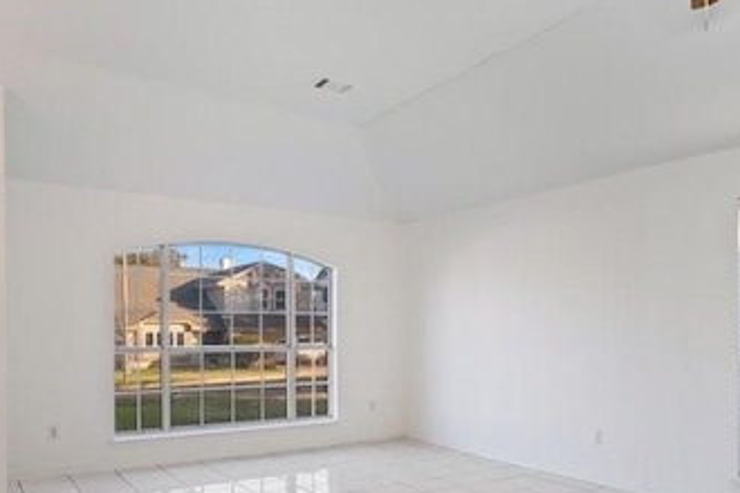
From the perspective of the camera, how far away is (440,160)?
240 inches

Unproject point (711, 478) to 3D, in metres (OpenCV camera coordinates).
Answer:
(2.38, 1.62, 4.08)

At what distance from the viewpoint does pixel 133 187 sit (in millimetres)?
6293

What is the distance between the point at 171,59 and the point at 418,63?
1703mm

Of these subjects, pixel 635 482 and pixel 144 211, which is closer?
pixel 635 482

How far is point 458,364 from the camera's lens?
6.72 m

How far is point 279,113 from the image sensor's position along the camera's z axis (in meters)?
5.90

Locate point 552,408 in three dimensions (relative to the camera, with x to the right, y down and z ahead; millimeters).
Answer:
(1633, 1448, 5473)

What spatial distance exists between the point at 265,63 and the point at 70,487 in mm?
3620

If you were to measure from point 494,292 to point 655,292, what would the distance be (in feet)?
6.26

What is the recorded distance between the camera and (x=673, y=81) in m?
3.97

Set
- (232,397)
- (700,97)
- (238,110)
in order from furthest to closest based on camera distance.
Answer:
(232,397) → (238,110) → (700,97)

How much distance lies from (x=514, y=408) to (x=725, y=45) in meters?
3.63

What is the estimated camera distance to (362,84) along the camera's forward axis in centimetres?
519

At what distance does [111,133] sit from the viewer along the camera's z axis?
18.8ft

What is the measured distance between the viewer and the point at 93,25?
4498 millimetres

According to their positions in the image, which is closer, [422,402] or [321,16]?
[321,16]

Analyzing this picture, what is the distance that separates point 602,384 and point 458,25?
116 inches

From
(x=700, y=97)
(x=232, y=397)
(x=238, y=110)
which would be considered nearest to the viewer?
(x=700, y=97)

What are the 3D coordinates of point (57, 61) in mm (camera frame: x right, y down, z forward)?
(-2104, -1244, 5065)

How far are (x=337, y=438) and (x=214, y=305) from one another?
75.3 inches

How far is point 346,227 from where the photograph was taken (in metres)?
7.41
